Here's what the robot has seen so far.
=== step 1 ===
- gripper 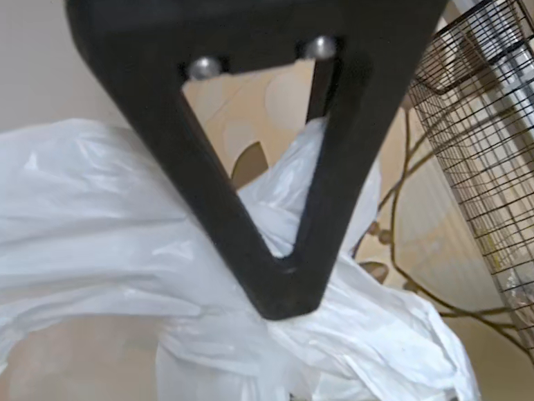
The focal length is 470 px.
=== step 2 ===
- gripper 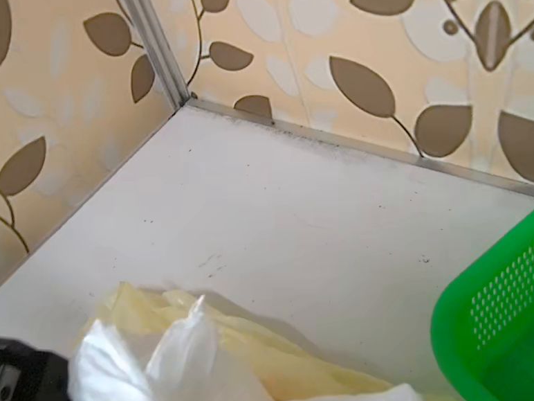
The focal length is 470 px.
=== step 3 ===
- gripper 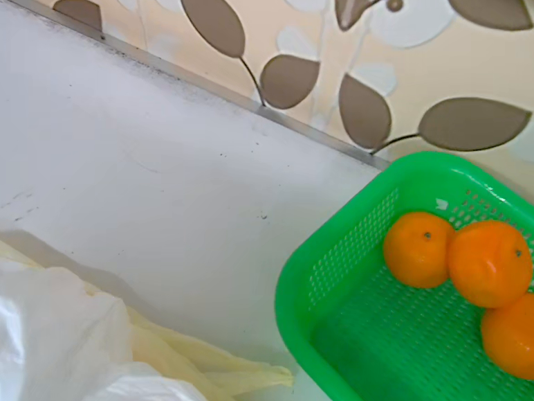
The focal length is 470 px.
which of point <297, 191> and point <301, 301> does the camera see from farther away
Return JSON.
{"answer": "point <297, 191>"}
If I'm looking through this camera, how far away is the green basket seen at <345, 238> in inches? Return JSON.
{"answer_in": 17.3}
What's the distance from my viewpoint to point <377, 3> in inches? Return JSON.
{"answer_in": 19.3}
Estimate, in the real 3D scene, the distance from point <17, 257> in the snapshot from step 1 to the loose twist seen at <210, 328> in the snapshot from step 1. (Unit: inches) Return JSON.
{"answer_in": 2.1}
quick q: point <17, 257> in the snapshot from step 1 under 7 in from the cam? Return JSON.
{"answer": true}
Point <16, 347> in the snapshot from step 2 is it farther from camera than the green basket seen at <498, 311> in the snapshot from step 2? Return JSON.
{"answer": false}
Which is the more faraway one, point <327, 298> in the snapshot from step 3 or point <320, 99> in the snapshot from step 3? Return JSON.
{"answer": "point <320, 99> in the snapshot from step 3"}
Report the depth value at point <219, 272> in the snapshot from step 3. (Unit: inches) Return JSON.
{"answer_in": 19.3}
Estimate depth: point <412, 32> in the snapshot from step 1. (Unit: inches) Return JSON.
{"answer_in": 3.5}
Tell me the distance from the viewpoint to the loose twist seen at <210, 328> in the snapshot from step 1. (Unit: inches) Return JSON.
{"answer_in": 5.0}
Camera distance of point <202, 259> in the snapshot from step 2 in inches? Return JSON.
{"answer_in": 25.5}
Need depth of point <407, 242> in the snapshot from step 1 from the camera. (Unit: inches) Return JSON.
{"answer_in": 21.2}
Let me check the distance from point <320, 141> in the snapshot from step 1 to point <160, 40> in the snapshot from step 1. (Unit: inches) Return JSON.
{"answer_in": 1.6}
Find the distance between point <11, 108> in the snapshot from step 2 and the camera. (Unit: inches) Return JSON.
{"answer_in": 28.7}
